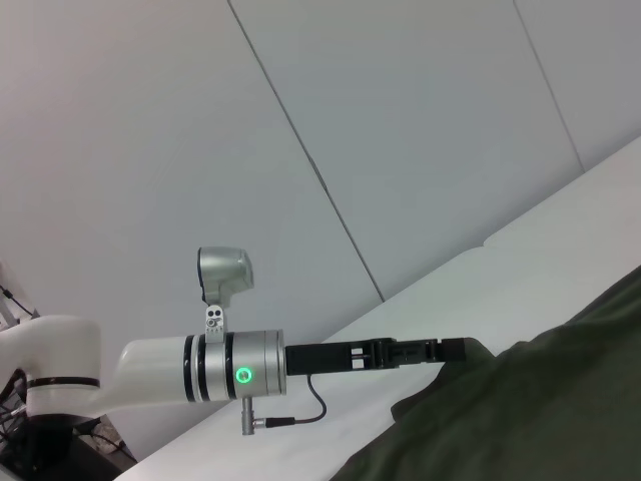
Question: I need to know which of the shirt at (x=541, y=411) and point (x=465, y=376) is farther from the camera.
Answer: point (x=465, y=376)

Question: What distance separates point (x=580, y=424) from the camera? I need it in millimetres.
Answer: 418

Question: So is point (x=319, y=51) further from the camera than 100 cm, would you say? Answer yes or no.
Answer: No.

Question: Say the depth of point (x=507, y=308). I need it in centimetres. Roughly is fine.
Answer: 65

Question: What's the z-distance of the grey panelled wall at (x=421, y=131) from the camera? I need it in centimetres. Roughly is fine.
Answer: 87

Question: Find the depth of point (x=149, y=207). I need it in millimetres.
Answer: 769

